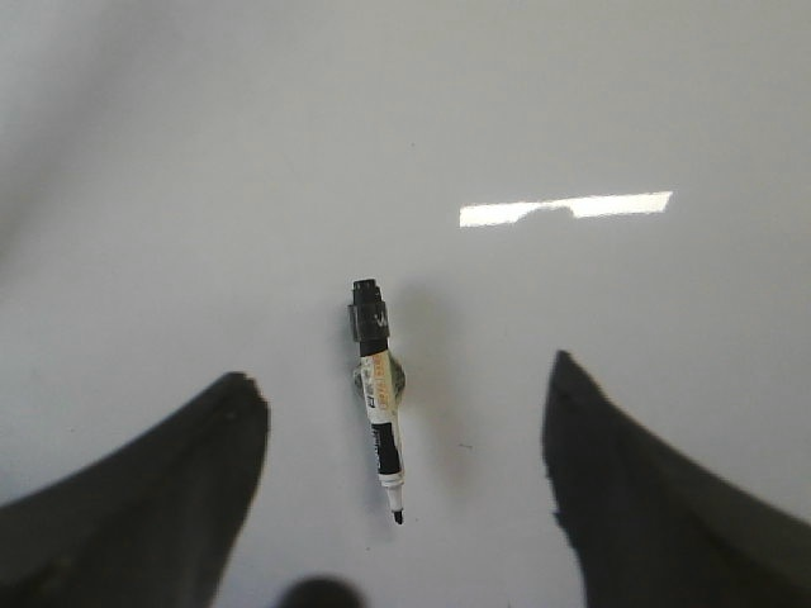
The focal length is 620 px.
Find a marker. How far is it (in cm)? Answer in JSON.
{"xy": [368, 309], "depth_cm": 34.6}
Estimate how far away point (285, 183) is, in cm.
37.7
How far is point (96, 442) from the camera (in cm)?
38.1
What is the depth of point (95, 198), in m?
0.380
